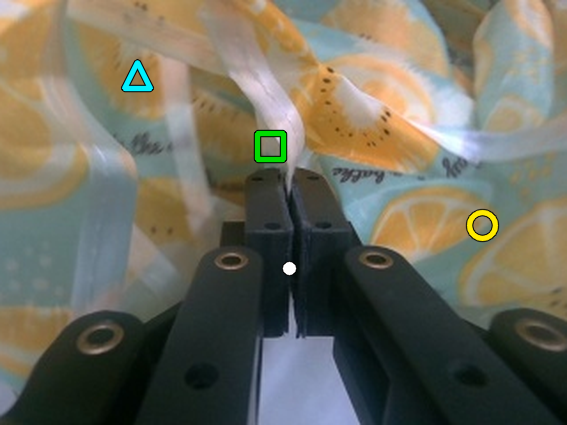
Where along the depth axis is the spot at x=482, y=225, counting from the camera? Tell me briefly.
The camera is 5.6 in from the spot at x=482, y=225.
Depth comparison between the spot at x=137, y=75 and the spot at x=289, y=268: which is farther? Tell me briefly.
The spot at x=137, y=75 is further.
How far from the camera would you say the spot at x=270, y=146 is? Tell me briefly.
4.9 in or so.
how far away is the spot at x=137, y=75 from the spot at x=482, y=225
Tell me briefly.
That's roughly 5.0 in.
